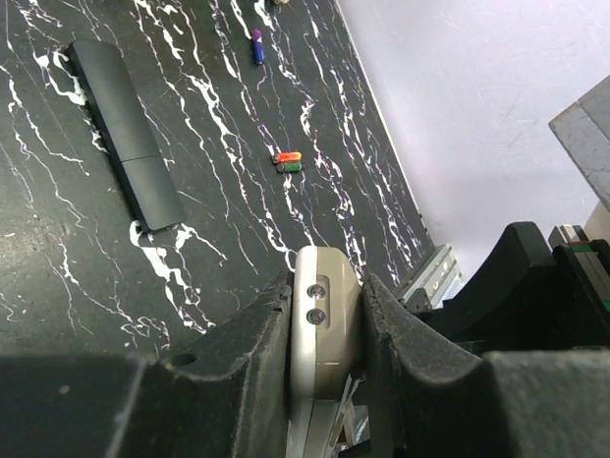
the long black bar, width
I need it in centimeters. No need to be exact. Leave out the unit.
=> 4
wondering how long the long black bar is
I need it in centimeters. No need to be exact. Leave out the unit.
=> 15
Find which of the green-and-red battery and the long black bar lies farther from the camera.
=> green-and-red battery
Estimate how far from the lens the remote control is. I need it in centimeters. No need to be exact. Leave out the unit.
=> 12
